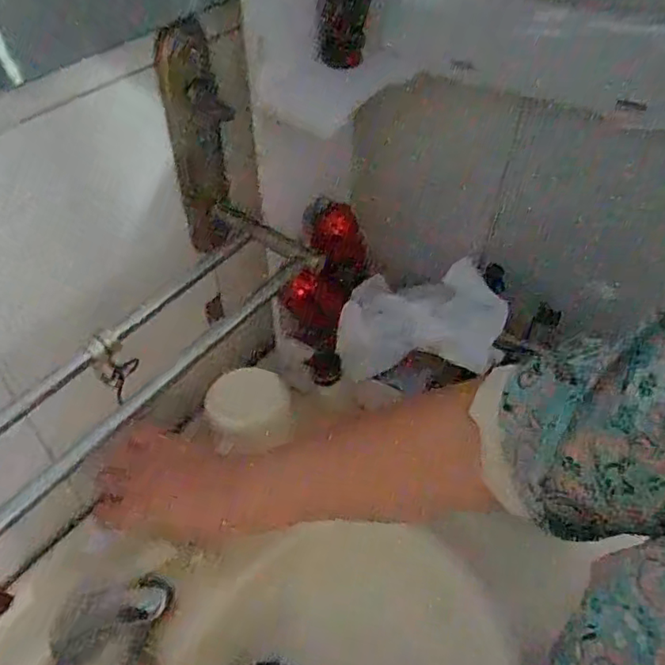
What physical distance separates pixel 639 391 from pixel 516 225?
0.754ft

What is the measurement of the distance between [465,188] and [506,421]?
226 millimetres

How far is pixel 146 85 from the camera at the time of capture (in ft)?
1.323

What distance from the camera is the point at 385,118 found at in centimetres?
45.5

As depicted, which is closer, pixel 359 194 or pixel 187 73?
pixel 187 73

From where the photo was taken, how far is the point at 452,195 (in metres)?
0.498

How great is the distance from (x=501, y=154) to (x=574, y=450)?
24.6 cm

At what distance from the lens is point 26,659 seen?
0.464 metres

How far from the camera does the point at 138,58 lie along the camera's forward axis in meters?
0.380

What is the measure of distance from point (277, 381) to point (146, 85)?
277 mm

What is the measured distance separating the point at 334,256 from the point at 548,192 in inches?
7.66

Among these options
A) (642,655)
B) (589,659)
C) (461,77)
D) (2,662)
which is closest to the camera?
(642,655)

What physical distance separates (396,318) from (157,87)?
28.3cm

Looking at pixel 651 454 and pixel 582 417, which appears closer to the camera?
pixel 651 454

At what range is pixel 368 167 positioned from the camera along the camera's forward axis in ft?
1.636

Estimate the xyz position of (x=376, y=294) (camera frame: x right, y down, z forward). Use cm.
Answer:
(4.2, -3.6, 55.2)

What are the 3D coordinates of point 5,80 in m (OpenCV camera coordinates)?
(-0.350, -0.269, 0.623)

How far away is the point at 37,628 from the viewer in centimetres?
47.5

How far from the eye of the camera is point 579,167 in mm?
423

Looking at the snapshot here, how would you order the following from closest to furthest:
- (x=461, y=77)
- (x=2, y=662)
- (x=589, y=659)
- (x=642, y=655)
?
(x=642, y=655)
(x=589, y=659)
(x=461, y=77)
(x=2, y=662)

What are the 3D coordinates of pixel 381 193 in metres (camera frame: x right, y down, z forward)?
(0.044, -0.123, 0.518)

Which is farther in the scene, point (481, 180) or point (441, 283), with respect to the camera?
point (441, 283)

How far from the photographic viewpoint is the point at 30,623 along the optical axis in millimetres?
474
